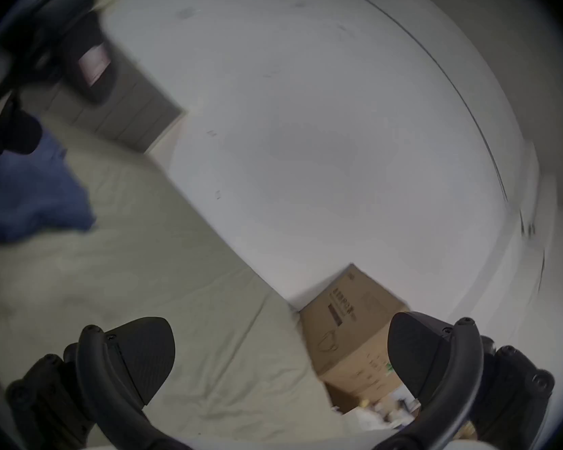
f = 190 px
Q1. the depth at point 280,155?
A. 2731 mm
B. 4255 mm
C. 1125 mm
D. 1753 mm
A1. C

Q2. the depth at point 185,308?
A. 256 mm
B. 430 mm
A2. B

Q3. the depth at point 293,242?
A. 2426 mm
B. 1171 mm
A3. B

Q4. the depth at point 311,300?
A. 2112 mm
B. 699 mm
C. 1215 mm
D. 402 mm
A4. C

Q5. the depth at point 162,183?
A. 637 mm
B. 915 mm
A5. B

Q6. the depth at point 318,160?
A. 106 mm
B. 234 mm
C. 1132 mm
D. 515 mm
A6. C

